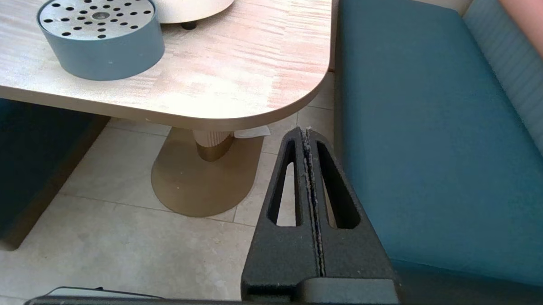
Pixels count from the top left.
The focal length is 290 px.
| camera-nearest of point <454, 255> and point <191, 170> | point <454, 255> |
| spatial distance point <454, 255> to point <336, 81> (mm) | 667 |
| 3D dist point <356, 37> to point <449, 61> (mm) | 328 |
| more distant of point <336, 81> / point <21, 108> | point <336, 81> |
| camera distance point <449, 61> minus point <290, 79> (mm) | 630 |
